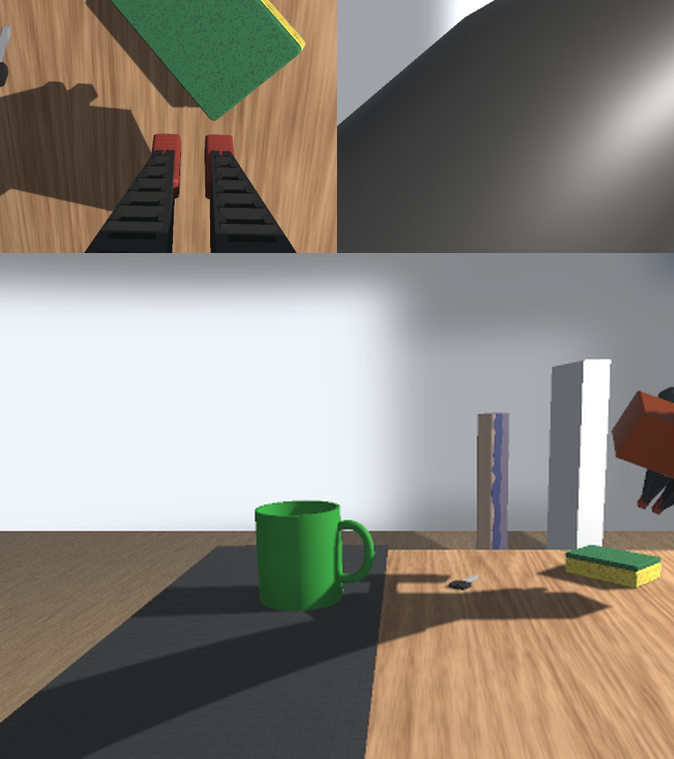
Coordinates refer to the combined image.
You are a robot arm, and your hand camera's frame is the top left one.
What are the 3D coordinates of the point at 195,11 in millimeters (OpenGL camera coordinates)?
(13, 54, -156)

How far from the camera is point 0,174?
0.307m

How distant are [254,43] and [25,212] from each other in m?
0.253

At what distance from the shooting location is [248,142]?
0.194 metres

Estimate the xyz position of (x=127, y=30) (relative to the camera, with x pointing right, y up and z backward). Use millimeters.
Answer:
(-25, 58, -204)

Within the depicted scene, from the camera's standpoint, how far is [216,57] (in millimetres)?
159

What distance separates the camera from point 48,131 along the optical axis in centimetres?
26.3

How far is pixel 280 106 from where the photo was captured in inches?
7.02

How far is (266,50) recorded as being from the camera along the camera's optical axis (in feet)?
0.484

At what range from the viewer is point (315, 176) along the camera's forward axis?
0.600 ft

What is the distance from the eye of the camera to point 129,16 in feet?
0.564
